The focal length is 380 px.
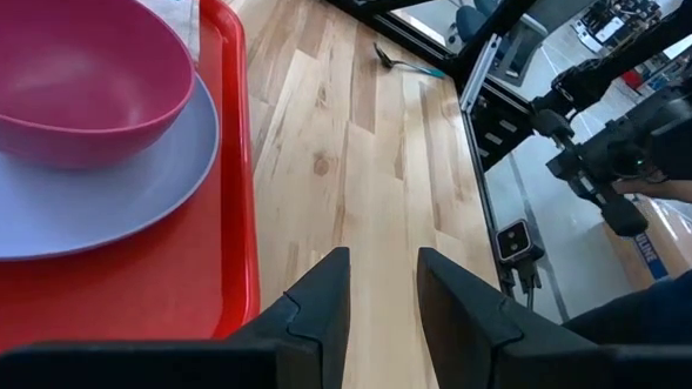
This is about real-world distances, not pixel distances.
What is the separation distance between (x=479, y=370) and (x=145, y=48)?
326 millimetres

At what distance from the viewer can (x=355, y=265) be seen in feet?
1.197

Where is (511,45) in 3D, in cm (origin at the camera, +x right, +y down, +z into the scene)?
(97.1, -87.3, 221.7)

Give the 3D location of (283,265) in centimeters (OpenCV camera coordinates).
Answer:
(-5.3, 6.0, 32.5)

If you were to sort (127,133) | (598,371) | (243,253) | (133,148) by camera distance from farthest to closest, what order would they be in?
(243,253) → (133,148) → (127,133) → (598,371)

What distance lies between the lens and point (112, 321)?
23.6cm

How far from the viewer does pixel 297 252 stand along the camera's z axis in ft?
1.117

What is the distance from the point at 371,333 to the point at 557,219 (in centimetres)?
277.4

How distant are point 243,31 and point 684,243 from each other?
335.0 cm

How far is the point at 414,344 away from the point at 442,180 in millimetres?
254

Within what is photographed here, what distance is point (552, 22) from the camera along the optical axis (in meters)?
2.185

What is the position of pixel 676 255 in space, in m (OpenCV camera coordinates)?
(2.223, 0.412, 2.483)

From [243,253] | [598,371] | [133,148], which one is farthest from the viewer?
[243,253]

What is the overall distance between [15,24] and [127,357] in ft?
1.096

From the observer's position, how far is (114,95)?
30.2 cm

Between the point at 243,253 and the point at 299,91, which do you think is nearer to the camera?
the point at 243,253

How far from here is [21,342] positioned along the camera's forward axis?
210mm

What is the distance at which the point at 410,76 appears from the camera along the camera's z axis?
68.0 centimetres

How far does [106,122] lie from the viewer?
293 millimetres

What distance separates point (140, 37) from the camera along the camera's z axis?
0.967ft

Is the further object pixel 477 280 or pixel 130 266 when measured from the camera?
pixel 130 266

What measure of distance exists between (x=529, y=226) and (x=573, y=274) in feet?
7.481
